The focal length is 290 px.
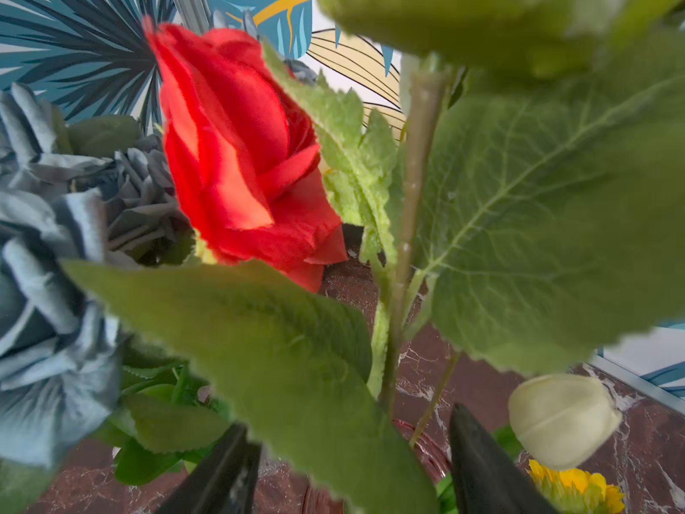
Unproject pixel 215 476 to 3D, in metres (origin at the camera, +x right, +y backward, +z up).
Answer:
(-0.029, -0.068, -0.047)

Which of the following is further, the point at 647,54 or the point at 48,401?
the point at 48,401

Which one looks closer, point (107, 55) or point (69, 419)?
point (69, 419)

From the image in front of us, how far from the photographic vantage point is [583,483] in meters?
0.277

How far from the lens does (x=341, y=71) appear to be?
42.3 cm

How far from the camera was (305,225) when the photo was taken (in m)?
0.112

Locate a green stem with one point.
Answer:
[409, 186]

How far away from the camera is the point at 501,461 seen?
0.224 feet

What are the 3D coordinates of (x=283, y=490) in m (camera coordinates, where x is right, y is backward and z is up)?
(-0.070, -0.352, -0.260)

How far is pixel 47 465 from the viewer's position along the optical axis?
9.1cm

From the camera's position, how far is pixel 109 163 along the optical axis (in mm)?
156

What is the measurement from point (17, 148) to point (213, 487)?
17.3 centimetres

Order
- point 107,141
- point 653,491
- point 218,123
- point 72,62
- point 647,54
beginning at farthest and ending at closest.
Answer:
point 72,62 → point 653,491 → point 107,141 → point 218,123 → point 647,54

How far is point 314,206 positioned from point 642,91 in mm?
93

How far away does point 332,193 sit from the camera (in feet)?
0.331

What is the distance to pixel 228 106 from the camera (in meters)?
0.088

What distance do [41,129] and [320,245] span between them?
0.149 meters

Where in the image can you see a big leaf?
(296, 356)

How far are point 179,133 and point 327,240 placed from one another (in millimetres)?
60
